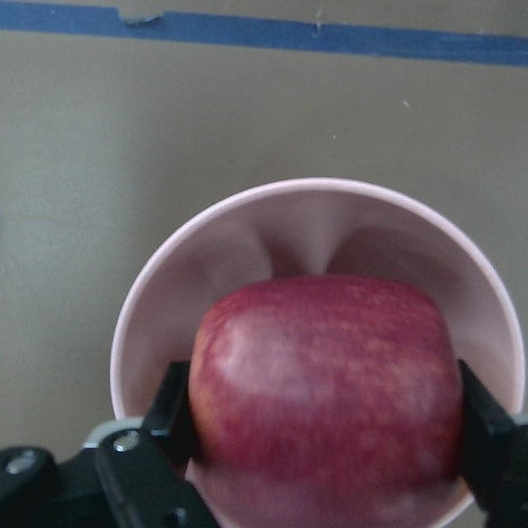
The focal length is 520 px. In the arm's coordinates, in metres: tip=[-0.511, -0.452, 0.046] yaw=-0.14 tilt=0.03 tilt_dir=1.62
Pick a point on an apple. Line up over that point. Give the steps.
Apple: pixel (327, 387)
Going straight down, the gripper lands at: (315, 386)
Offset right in the image ≈ 0.002 m
Offset up in the image ≈ 0.016 m
Image right, in the arm's axes = (cos(yaw), sin(yaw)) = (cos(-0.14), sin(-0.14)) = (0.990, -0.140)
Image up, in the arm's axes = (-sin(yaw), cos(yaw)) = (0.140, 0.990)
Move = offset right × image right + offset up × image up = 0.002 × (0.990, -0.140) + 0.016 × (0.140, 0.990) = (0.004, 0.016) m
New position = tip + move = (-0.511, -0.452) + (0.004, 0.016) = (-0.507, -0.436) m
Distance to move = √(0.004² + 0.016²) = 0.016 m
Lined up already (within 0.02 m)? 0.016 < 0.02, so yes
